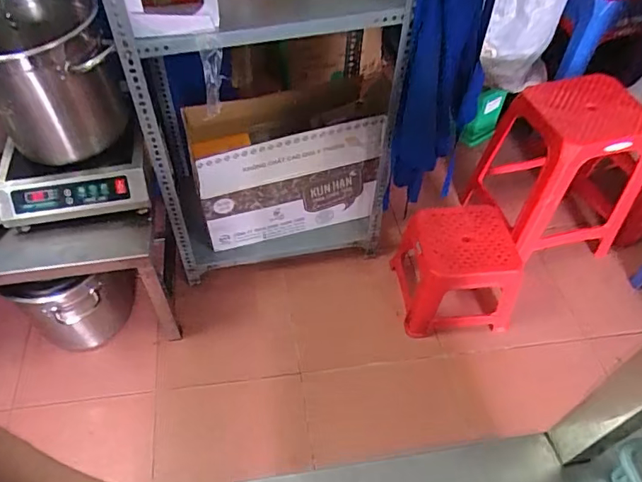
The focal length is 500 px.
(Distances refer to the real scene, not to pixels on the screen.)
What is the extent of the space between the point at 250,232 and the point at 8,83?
2.374 ft

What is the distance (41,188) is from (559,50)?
5.038ft

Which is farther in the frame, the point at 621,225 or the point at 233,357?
the point at 621,225

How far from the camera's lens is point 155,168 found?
45.99 inches

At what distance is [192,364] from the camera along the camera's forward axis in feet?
4.534

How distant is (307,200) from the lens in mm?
1435

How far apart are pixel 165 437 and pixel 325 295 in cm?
62.5

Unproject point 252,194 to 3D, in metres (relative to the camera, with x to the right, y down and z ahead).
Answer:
(-0.190, -0.125, 1.335)

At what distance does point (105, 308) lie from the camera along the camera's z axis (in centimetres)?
132.3

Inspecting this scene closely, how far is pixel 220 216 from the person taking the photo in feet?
4.490

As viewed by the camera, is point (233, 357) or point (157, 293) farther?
point (233, 357)

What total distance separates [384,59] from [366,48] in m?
0.125

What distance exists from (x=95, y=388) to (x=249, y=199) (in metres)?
0.690

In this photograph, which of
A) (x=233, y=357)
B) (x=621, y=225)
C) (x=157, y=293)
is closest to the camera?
(x=157, y=293)

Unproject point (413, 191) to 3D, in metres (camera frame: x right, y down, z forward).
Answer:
(0.235, -0.128, 1.345)

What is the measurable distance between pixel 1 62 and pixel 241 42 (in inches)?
18.57

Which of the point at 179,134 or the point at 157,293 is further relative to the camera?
the point at 179,134

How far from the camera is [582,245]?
166.3cm

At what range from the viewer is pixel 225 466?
132.0cm

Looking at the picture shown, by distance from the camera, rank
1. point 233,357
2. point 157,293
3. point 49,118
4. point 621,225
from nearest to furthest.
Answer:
point 49,118 < point 157,293 < point 233,357 < point 621,225

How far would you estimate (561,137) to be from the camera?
1.296 meters

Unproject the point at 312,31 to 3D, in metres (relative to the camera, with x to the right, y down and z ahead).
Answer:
(-0.020, -0.410, 0.996)
